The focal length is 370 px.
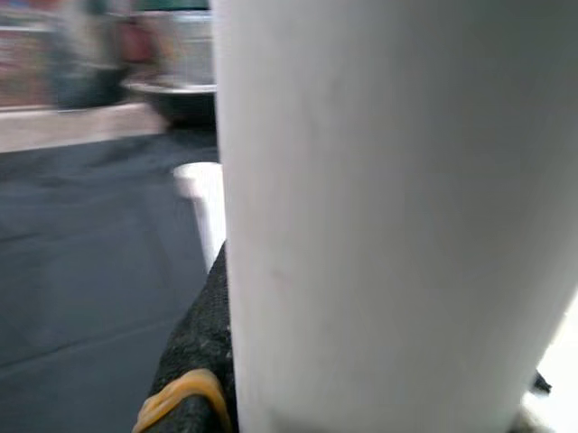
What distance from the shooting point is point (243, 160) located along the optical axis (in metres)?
0.06

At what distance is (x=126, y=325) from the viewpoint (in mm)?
291

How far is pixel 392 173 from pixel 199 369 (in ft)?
0.16

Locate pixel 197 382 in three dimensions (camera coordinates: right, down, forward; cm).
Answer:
(-1.6, 2.9, 6.2)

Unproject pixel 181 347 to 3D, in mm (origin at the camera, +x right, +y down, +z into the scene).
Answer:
(-20, 25, 67)

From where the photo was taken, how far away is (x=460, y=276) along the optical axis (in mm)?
51

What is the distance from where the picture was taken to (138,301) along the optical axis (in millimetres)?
313

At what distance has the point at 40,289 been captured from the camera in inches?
12.74

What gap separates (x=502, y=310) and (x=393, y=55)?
0.131 ft

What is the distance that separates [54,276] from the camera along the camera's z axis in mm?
339

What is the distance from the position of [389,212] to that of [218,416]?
45 mm

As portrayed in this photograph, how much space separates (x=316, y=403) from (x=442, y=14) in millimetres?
61

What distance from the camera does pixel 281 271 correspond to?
0.184 ft

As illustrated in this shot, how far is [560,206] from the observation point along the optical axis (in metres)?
0.05

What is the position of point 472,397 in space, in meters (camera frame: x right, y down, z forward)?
(0.031, 0.031, 0.061)

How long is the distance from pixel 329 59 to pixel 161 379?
0.06m

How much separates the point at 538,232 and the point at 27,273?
0.41m

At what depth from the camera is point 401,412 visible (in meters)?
0.06
